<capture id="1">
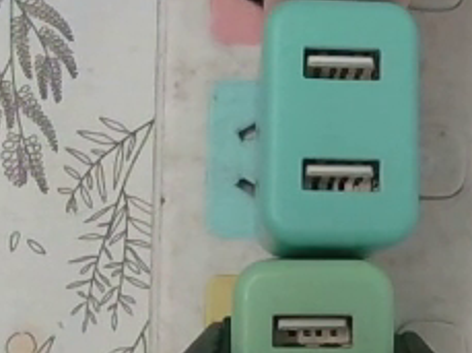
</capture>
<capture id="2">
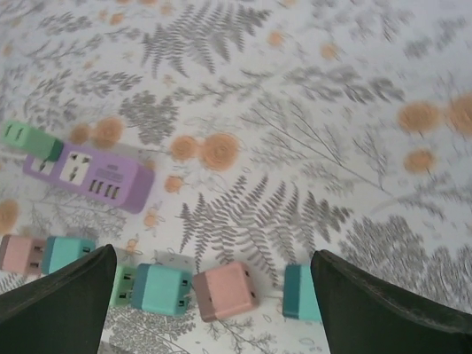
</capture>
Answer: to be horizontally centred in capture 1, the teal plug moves left.
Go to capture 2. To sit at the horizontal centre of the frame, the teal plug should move right.
